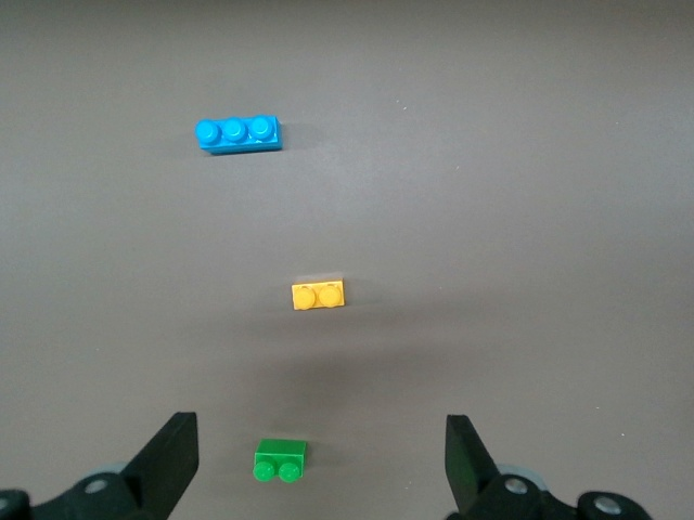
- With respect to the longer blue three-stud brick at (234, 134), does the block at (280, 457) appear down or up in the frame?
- Down
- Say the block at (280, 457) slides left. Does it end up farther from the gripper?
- Yes
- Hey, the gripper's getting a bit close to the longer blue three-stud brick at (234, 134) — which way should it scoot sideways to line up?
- Left
